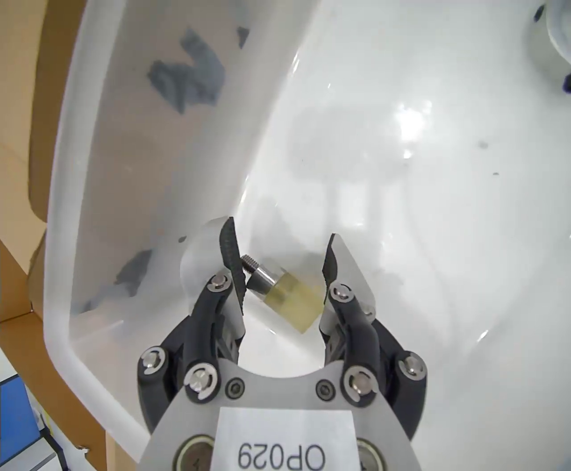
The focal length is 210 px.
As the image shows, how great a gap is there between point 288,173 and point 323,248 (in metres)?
0.053

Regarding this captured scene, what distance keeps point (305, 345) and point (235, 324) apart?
0.269ft

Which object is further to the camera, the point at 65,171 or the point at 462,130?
the point at 462,130

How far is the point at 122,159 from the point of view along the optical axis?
0.085 m

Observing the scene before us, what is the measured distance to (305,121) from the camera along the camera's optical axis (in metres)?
0.128

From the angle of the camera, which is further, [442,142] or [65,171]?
[442,142]

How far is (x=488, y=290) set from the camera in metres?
0.110

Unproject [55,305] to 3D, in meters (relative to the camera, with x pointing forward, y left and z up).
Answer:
(0.086, 0.096, -0.029)

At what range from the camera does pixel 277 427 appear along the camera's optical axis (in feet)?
0.165

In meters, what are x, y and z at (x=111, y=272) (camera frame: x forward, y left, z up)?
(0.102, 0.081, -0.016)

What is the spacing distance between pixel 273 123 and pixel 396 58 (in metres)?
0.075

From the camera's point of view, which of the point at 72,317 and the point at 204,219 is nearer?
the point at 72,317

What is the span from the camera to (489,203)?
0.340 feet

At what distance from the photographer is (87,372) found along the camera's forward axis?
93 mm

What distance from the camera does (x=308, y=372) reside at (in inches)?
6.13

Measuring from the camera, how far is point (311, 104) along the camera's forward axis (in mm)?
125

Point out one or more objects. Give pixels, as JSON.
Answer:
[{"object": "clear tray", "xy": [90, 177]}]

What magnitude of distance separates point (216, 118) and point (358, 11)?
3.86 inches
